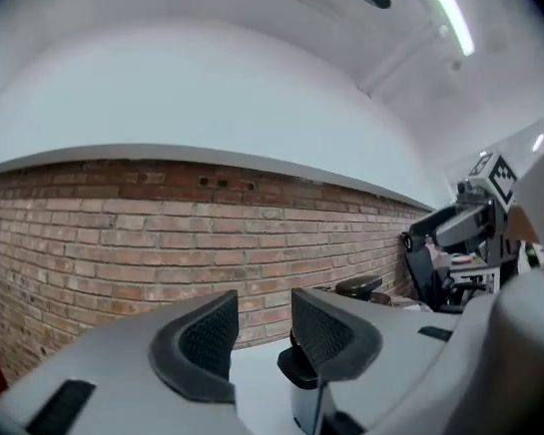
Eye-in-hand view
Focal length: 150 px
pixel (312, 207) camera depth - 0.724 metres
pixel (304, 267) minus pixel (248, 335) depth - 0.159 metres
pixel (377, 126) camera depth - 1.034 metres
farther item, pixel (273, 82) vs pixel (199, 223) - pixel (273, 82)
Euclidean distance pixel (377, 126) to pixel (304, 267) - 1.321 metres
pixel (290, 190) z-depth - 0.698 metres
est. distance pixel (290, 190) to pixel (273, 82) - 0.603 metres
